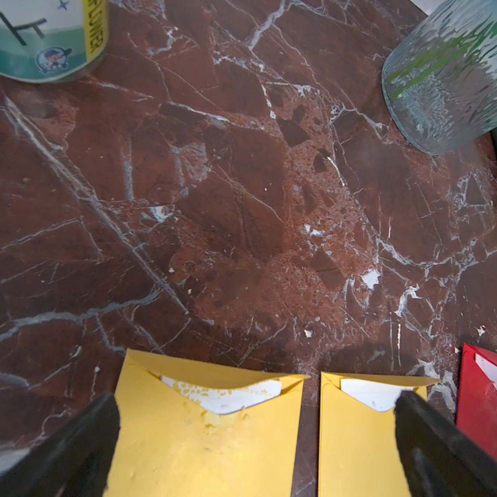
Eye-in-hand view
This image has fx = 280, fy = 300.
Input: With +z pointing forward from the camera, does the red envelope located at (491, 404) have the greater z coordinate compared with the thin envelope located at (189, 451)?
Output: yes
Input: Gripper yanks the red envelope located at (491, 404) sideways, camera view: which way does it go, right or left?
Output: left
Input: In a re-render with exponential distance fog, which would show weaker contrast, the thin envelope located at (189, 451) or the red envelope located at (491, 404)?
Output: the red envelope
Input: In a mirror-image copy of this photo, is the thin envelope located at (189, 451) to the right or left of the red envelope located at (491, 404)?
Output: right
